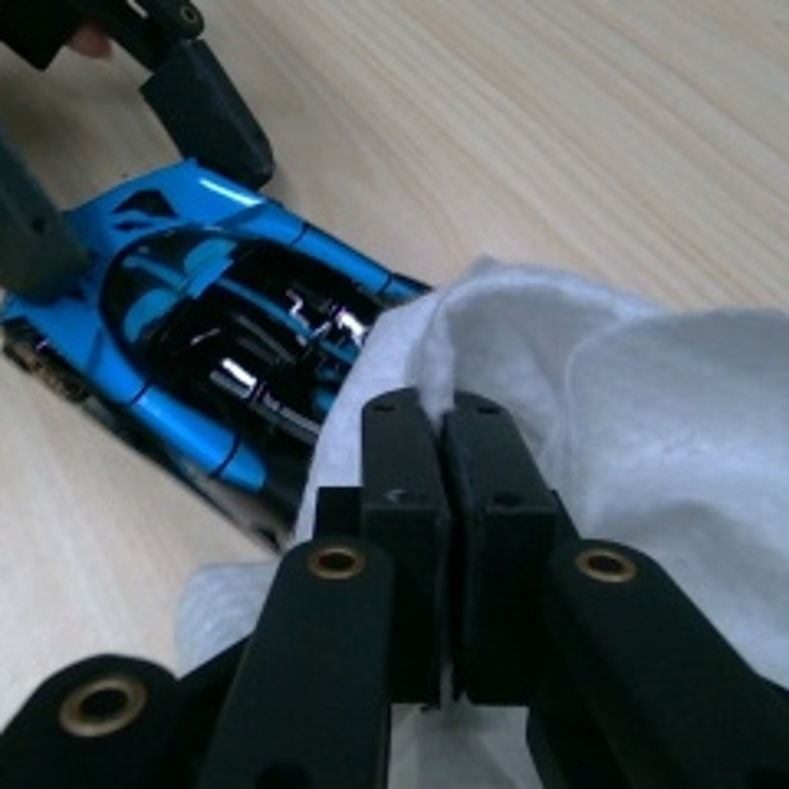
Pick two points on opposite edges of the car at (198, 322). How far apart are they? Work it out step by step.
Real size ≈ 6.6 cm
Edges: (132, 441), (268, 200)
Size in the image = √((268 − 132)² + (441 − 200)²) = 277 px
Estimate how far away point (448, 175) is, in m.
0.211
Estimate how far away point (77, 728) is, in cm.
5.2
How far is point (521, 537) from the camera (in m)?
0.072
